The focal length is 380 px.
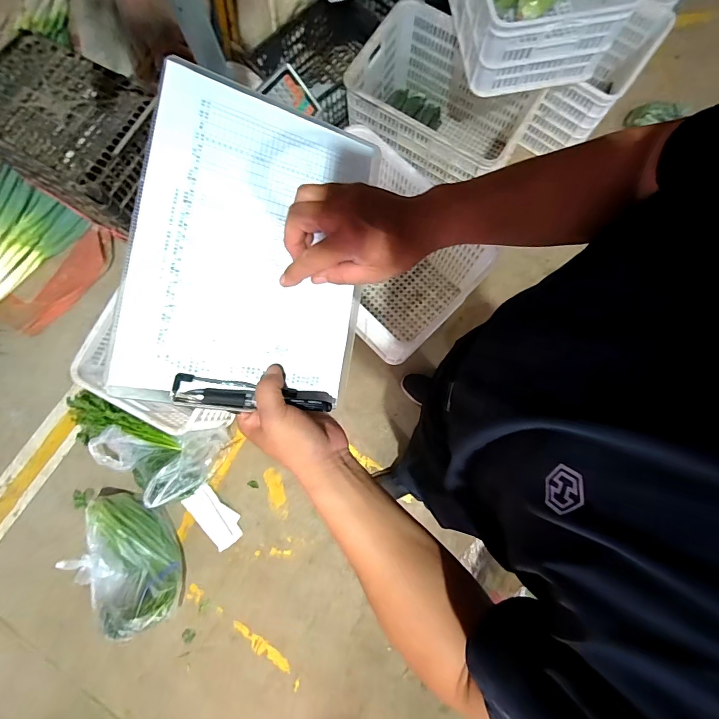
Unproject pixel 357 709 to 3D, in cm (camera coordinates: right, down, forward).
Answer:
(-0.6, 113.1, 121.8)

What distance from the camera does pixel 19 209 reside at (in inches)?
54.19

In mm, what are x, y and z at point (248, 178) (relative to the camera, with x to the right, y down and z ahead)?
(-108, -178, 369)

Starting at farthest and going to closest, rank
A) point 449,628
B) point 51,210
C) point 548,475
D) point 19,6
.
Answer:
point 19,6
point 51,210
point 449,628
point 548,475

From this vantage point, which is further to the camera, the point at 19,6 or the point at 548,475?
the point at 19,6

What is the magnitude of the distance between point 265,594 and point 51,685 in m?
0.948

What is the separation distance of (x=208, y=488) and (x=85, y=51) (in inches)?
61.10

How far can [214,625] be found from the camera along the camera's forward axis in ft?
4.195

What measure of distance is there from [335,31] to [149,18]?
645 mm

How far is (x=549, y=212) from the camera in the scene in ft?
1.226

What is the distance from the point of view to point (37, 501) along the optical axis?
1.327 m

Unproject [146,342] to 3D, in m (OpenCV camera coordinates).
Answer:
(-0.187, -0.015, 0.332)

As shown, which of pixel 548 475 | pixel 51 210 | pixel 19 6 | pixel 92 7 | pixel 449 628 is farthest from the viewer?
pixel 19 6

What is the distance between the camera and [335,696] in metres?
1.227

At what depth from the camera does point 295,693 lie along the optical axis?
122.6 centimetres

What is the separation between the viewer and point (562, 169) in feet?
1.205

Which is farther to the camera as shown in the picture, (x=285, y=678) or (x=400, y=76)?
(x=400, y=76)

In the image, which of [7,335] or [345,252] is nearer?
[345,252]

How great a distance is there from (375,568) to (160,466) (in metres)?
1.173

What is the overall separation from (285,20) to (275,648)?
6.950ft

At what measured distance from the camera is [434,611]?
321 mm

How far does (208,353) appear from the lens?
35.6 centimetres

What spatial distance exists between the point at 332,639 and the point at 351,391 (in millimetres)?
831
